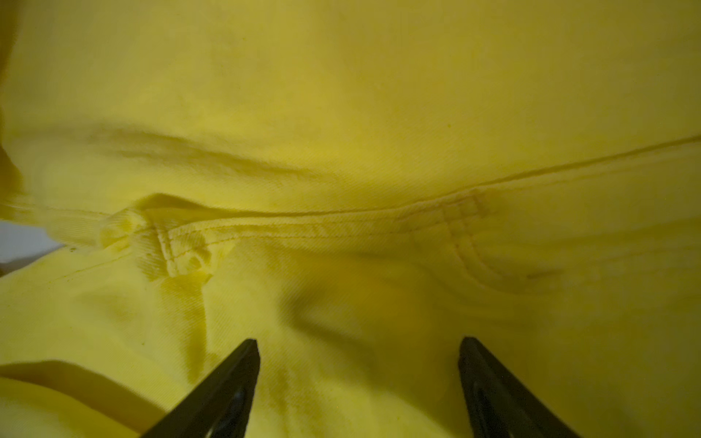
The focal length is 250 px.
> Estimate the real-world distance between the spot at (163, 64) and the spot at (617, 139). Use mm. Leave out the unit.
217
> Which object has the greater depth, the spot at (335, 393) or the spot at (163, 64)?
spot at (163, 64)
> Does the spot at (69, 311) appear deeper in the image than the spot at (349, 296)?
yes
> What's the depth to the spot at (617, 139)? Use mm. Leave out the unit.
82
